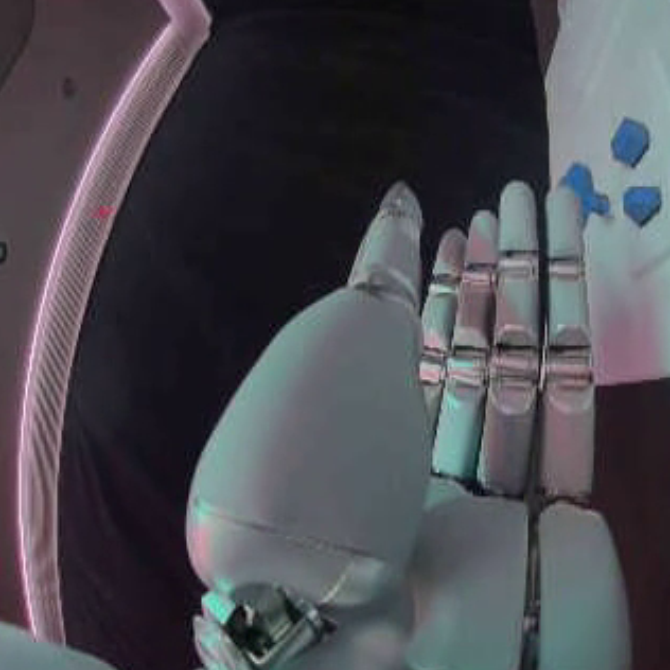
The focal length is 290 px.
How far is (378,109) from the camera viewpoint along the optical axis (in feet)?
2.479

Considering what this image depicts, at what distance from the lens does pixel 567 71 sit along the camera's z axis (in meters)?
0.197

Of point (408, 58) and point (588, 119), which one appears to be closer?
point (588, 119)

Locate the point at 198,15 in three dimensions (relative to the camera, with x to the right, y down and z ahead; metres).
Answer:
(-0.939, -1.565, 1.255)

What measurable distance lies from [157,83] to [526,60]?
6.002 feet

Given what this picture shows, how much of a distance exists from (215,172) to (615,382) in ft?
3.860

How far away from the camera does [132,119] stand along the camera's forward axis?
1.197 meters

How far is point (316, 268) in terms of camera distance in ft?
2.440

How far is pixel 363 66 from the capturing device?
2.658ft

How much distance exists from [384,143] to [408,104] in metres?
0.137

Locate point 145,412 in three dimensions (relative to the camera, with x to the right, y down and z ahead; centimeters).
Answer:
(-68.2, 23.1, 90.6)

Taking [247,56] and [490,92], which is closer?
[490,92]

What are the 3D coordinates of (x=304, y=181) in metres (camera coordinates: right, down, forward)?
(-0.099, -0.366, 0.805)

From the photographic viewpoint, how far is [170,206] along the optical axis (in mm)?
1042

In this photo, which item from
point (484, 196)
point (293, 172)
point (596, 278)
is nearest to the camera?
point (596, 278)

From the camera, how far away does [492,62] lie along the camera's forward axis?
644mm

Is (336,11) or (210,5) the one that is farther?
(210,5)

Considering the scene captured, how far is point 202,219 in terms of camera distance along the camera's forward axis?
946 millimetres

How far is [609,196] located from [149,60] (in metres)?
2.028

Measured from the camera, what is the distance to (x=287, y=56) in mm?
966

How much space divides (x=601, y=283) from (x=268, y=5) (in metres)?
1.797

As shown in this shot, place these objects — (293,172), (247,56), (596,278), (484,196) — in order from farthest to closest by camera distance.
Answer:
(247,56), (293,172), (484,196), (596,278)

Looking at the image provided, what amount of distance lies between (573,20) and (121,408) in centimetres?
144.4
